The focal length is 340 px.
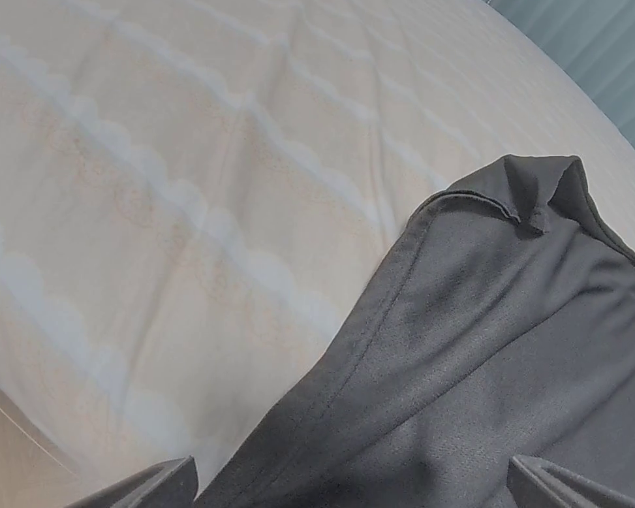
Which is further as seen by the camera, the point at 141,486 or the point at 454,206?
the point at 454,206

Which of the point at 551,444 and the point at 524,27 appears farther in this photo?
the point at 524,27

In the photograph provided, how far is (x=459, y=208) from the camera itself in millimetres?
218

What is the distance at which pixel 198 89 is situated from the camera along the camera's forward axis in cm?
19.5

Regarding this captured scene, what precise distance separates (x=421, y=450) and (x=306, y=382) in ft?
0.190

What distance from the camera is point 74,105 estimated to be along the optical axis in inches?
6.24

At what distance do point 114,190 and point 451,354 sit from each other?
17.9 cm

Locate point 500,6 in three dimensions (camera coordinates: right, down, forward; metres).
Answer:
(0.703, -1.024, 1.103)

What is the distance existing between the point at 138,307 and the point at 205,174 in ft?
0.243

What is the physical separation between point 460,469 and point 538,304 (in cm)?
13.1

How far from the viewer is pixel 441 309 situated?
0.168m

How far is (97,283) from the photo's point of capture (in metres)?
0.123

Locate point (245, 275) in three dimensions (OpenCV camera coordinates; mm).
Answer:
(-31, 9, 146)

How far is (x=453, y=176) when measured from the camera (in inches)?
9.62

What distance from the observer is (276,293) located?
0.481 ft

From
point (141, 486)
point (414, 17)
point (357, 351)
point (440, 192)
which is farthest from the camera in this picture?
point (414, 17)

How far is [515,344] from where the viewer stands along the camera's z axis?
0.175 metres

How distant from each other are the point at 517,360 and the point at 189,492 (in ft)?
0.586

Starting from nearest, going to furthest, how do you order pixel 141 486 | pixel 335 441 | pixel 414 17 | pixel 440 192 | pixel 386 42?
pixel 141 486 < pixel 335 441 < pixel 440 192 < pixel 386 42 < pixel 414 17

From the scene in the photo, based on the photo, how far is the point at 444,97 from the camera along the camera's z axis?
31.2cm

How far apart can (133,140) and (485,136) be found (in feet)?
0.985

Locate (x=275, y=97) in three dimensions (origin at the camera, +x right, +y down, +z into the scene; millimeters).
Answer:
(-28, -102, 215)

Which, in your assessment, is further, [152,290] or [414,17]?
[414,17]
